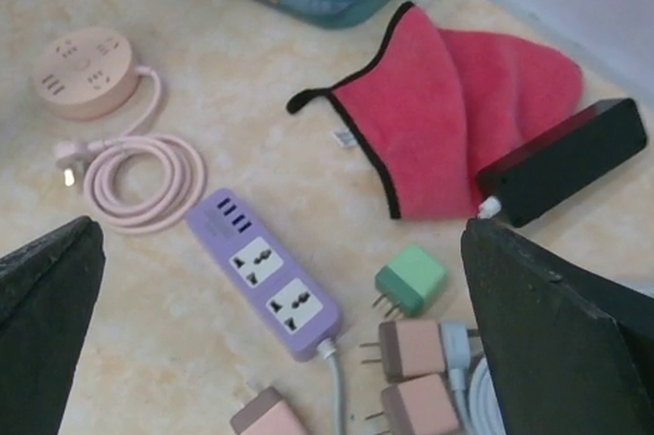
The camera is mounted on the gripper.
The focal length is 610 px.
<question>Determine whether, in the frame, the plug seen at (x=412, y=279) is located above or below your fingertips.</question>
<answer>below</answer>
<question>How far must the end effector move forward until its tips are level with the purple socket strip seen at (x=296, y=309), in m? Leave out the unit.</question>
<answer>0.125</answer>
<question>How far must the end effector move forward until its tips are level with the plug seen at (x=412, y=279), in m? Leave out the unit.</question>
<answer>0.147</answer>
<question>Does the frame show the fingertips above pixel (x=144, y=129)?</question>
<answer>no</answer>
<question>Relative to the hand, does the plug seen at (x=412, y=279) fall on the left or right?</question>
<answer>right</answer>
